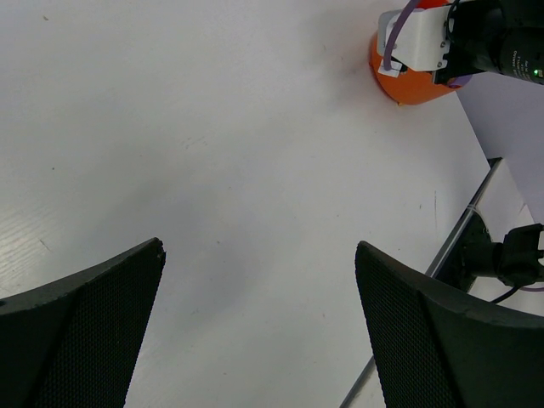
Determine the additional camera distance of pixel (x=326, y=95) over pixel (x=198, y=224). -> 122 mm
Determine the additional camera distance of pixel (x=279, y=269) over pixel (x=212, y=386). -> 59 mm
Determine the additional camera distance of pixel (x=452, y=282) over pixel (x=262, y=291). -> 194 mm
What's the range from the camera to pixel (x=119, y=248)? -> 318 mm
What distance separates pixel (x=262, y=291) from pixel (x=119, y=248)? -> 167 mm
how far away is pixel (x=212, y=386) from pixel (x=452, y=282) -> 457 mm
